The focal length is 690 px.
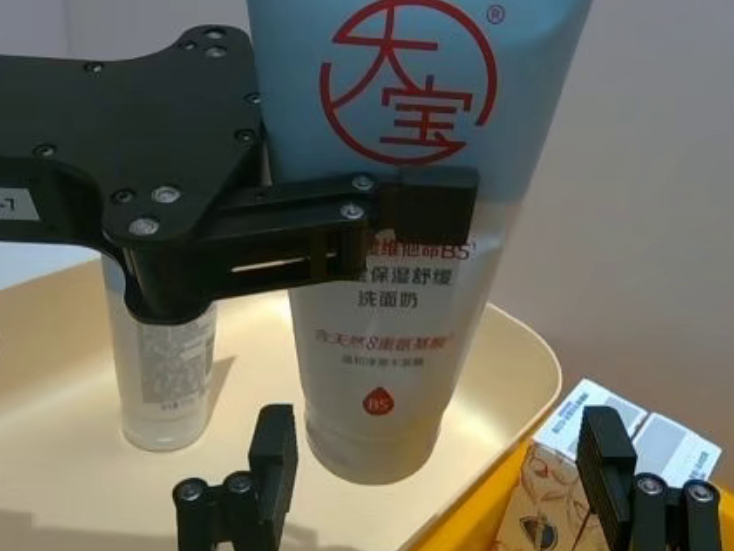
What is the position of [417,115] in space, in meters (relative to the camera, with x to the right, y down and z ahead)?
(0.011, -0.035, 0.150)

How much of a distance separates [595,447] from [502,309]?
276 mm

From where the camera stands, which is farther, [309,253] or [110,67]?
[110,67]

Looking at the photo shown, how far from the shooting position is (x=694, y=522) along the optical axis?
136 millimetres

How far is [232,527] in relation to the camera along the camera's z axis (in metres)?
0.142

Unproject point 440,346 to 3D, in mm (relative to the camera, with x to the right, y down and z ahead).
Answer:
(20, 20, 190)

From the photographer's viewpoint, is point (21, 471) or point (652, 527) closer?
point (652, 527)

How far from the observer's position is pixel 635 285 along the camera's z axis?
364 millimetres

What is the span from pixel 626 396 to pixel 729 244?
0.110 metres

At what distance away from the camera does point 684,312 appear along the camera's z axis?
1.147 feet

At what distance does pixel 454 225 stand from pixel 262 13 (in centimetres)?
6.3

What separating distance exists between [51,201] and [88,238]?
1.2cm

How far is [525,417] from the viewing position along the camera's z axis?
0.409 m

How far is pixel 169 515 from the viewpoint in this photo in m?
0.361

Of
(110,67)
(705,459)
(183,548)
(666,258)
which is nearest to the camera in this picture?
(183,548)

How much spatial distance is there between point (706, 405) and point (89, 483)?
333 mm

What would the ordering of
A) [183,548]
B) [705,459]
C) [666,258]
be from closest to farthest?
[183,548]
[705,459]
[666,258]

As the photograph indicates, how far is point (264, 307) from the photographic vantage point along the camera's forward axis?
0.518m

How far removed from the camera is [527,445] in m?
0.339

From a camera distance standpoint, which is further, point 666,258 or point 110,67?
point 666,258

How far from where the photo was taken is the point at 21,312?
382 millimetres

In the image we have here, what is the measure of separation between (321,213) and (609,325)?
281 mm

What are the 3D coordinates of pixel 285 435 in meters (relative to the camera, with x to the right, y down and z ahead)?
(-0.019, 0.037, 0.159)
